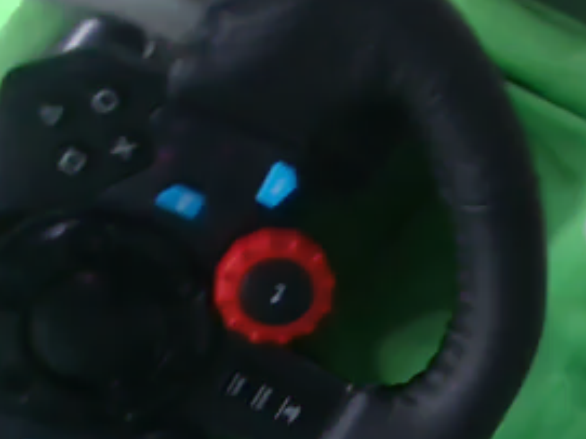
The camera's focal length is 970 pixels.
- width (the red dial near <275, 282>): 4 cm
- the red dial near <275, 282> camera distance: 30 cm
